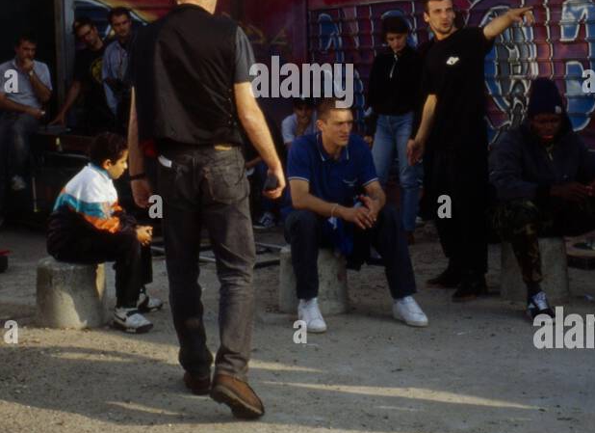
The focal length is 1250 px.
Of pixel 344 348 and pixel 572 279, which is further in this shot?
pixel 572 279

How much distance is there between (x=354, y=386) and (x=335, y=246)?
160cm

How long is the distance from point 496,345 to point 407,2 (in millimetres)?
5765

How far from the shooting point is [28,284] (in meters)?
8.91

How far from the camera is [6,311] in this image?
25.9ft

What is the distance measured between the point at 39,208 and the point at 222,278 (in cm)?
663

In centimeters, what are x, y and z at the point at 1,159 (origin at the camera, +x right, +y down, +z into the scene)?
(-284, -55, 1197)

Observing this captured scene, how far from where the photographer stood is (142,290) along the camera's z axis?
7.31m

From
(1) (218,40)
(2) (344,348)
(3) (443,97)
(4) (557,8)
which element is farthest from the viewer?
(4) (557,8)

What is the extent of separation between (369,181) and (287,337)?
102 cm

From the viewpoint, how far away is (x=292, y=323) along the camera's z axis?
7.35 meters

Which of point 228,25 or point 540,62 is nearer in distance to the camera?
point 228,25

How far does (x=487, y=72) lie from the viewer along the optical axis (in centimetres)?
1088

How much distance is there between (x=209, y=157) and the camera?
5.34 m

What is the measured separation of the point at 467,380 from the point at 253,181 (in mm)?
5940

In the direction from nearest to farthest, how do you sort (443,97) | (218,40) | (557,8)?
(218,40) → (443,97) → (557,8)

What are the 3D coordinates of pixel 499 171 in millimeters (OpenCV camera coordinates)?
(1191, -268, 7363)

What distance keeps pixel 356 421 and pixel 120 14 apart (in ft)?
25.0

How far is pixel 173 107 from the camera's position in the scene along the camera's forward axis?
529 centimetres

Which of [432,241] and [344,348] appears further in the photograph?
[432,241]

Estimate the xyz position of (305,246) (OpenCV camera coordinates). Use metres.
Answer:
(0.05, 0.17, 7.09)

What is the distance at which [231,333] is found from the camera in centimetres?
534

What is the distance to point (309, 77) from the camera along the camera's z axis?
43.3ft
